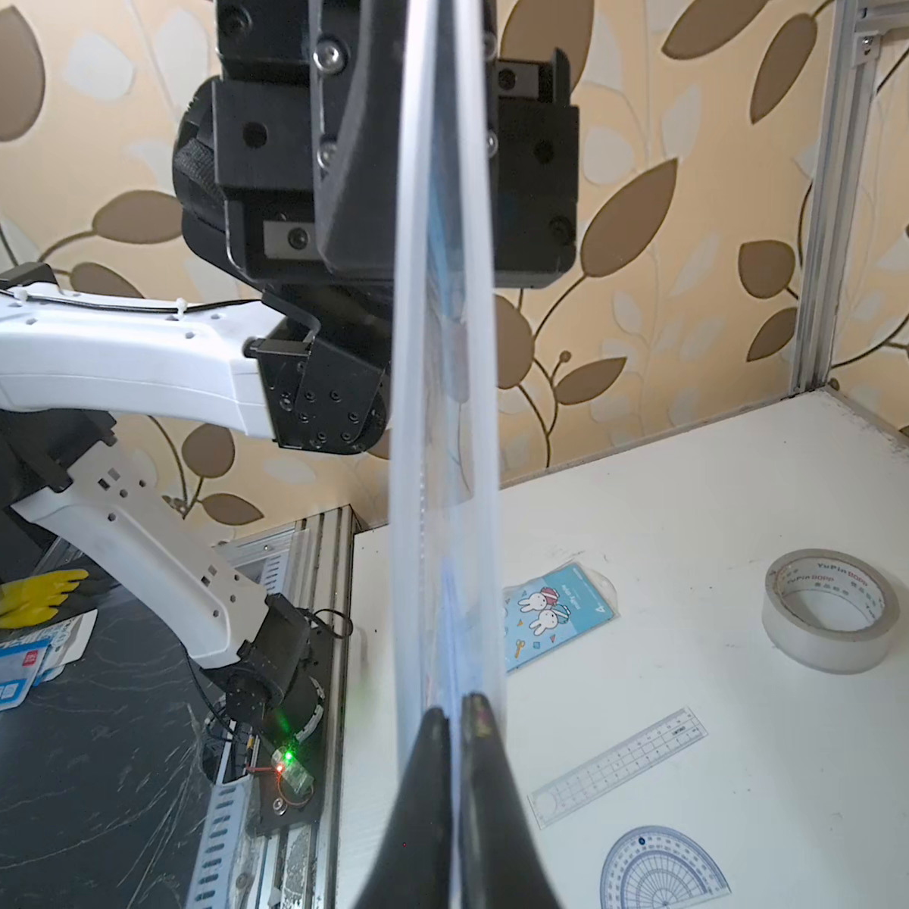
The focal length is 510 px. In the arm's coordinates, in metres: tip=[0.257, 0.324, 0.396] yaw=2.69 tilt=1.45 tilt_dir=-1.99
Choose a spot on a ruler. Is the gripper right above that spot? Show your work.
Ruler: pixel (676, 730)
Spot straight below the gripper: below the picture
Error right in the picture: about 0.104 m
Error up in the picture: about 0.188 m
Picture right, in the arm's axes = (cos(yaw), sin(yaw)) = (cos(2.69), sin(2.69)) = (-0.900, 0.436)
Picture up, in the arm's axes = (-sin(yaw), cos(yaw)) = (-0.436, -0.900)
Move = error right * picture right + error up * picture up = 0.104 * (-0.900, 0.436) + 0.188 * (-0.436, -0.900) = (-0.176, -0.124) m
Goal = tip + move = (0.257, 0.324) + (-0.176, -0.124) = (0.081, 0.200) m
Distance to move = sqrt((-0.176)^2 + (-0.124)^2) = 0.215 m
Lined up (within 0.02 m)? 0.215 >= 0.02, so no
